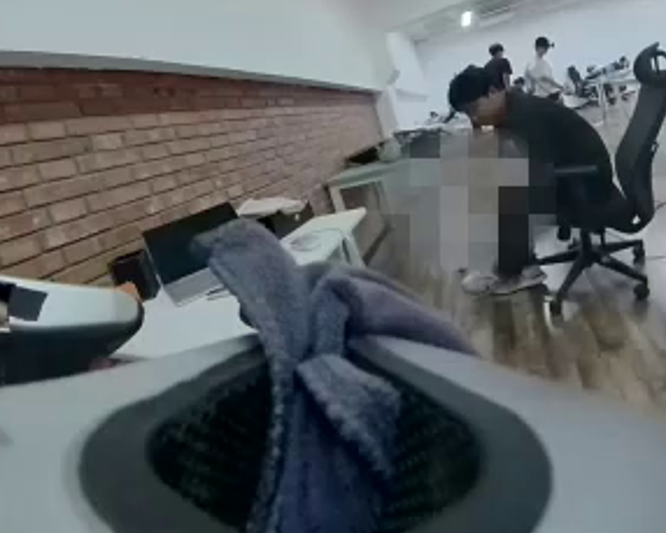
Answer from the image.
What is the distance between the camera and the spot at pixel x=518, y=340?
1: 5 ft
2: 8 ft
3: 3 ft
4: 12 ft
1
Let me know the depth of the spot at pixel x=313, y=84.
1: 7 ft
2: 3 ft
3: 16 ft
1
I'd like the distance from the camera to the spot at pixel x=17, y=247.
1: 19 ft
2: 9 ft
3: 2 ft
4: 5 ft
3
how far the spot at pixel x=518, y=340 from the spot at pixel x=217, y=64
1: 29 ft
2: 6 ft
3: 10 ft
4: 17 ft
2
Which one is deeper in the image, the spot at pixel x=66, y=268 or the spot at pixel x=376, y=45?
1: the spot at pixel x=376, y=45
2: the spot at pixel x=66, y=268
1
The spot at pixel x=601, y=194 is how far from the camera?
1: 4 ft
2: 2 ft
1
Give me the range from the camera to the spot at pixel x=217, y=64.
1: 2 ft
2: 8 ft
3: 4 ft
3
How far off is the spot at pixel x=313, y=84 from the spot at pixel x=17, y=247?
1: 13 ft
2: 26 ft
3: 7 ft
3
